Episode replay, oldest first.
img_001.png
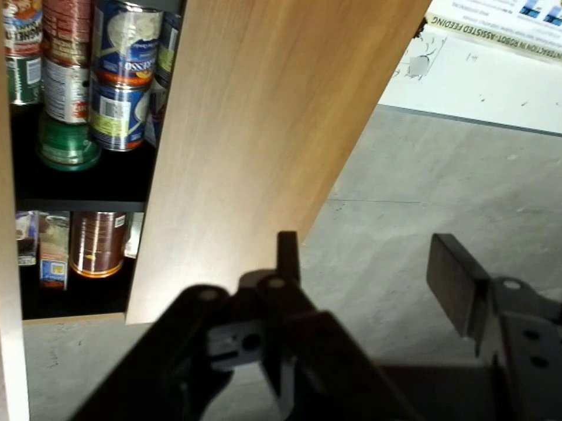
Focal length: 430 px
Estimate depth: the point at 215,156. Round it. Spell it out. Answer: sixty-five centimetres
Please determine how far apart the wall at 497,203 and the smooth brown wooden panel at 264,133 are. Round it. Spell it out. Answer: one hundred twenty-nine centimetres
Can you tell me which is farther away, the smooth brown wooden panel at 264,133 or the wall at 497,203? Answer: the wall
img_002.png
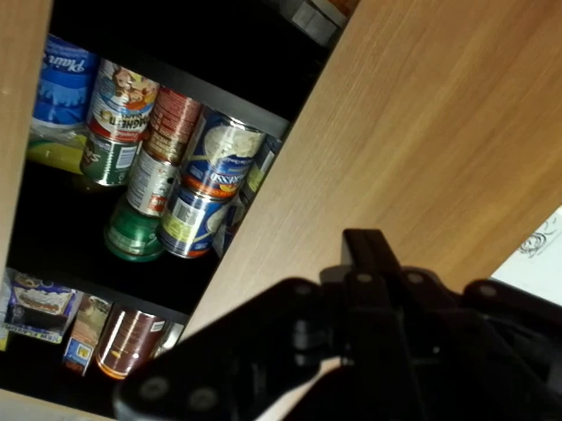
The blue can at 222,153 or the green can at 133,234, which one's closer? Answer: the blue can
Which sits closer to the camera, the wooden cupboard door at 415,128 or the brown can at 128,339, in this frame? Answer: the wooden cupboard door
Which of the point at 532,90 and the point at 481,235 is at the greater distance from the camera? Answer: the point at 481,235
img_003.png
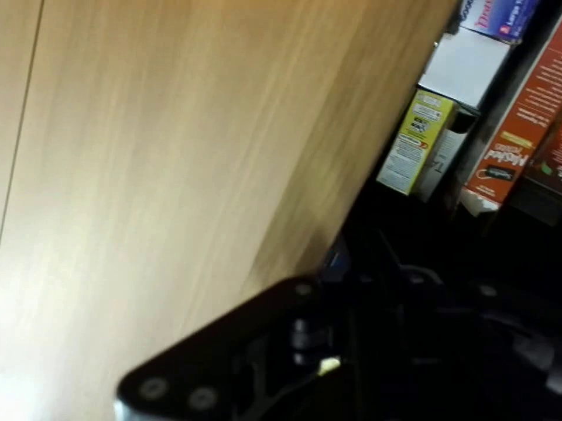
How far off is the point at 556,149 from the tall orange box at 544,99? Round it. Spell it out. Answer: eight centimetres
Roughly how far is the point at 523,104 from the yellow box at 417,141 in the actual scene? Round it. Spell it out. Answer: twelve centimetres
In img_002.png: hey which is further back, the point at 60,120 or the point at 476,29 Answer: the point at 60,120
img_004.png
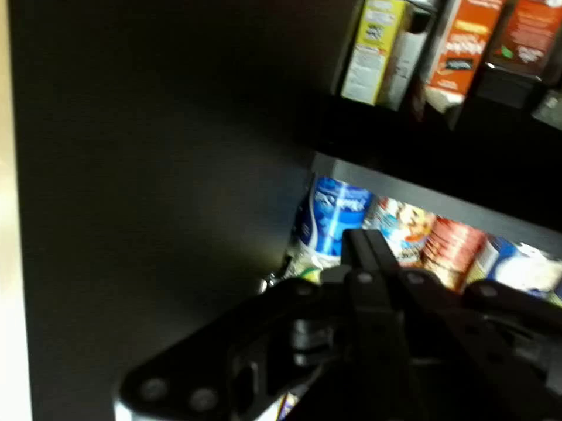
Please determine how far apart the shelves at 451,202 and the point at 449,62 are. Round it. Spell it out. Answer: nineteen centimetres
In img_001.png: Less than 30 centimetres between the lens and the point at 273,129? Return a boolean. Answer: false
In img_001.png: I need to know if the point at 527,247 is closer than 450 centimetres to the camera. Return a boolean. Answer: true
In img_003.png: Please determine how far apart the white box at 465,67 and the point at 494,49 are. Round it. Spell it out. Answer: four centimetres
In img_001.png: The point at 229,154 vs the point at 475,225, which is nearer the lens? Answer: the point at 229,154
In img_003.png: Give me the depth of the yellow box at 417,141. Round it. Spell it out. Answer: fifty-five centimetres
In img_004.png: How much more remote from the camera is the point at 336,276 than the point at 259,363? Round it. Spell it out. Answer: four centimetres
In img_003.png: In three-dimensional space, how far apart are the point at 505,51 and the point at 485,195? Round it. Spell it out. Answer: eighteen centimetres
